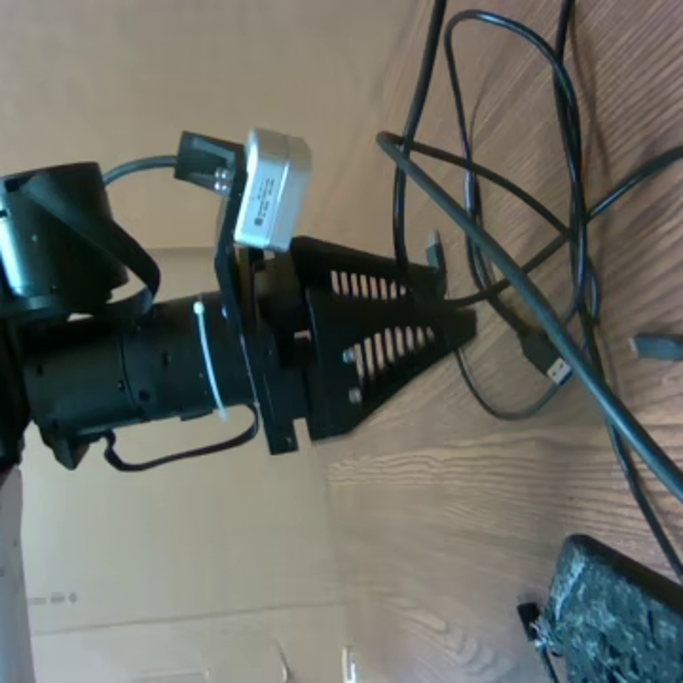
What side-to-side motion aligns the claw with the black mount located at (313, 332)? A rough figure will do.
0.02 m right
How far must the end effector move forward until its tips are level with the small plug located at (664, 348)? A rough figure will do.
0.18 m
Need depth of the black mount located at (313, 332) from the camera. A rough figure will do.
0.26 m
